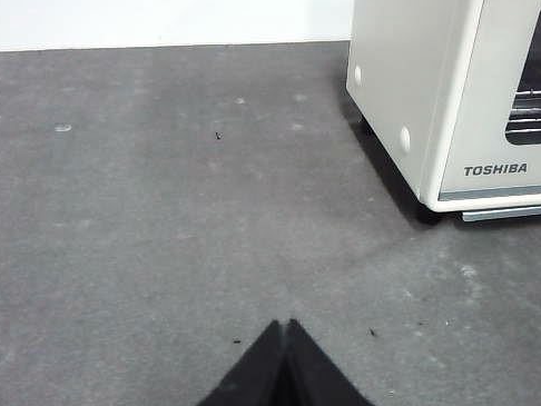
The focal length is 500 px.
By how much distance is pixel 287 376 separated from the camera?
10.5cm

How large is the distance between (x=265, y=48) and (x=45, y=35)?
11.34 inches

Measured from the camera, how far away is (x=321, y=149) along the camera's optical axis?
456mm

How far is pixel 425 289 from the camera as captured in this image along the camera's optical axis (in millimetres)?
304

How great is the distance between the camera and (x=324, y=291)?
302mm

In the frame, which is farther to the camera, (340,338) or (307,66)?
(307,66)

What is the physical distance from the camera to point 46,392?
246 millimetres

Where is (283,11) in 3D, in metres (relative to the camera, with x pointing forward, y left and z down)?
(0.705, -0.018, -0.265)

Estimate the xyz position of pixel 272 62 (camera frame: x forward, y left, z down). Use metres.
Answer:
(0.652, -0.002, -0.180)

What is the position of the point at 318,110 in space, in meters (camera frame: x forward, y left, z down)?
(0.528, -0.051, -0.097)

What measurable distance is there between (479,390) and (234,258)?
0.161 meters

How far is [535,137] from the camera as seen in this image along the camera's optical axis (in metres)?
0.305

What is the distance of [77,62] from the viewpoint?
2.110 feet

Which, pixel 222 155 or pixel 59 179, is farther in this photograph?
pixel 222 155

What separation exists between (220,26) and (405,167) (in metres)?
0.448

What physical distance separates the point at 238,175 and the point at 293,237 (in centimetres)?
9.4

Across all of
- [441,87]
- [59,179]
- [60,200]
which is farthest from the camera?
[59,179]

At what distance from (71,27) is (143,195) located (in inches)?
15.57

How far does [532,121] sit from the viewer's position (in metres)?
0.298

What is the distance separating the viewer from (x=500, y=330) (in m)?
0.276

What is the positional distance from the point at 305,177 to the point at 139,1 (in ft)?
1.329

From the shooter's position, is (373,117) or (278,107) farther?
(278,107)

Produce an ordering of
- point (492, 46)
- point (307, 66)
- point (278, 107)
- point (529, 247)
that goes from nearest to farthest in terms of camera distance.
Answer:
1. point (492, 46)
2. point (529, 247)
3. point (278, 107)
4. point (307, 66)
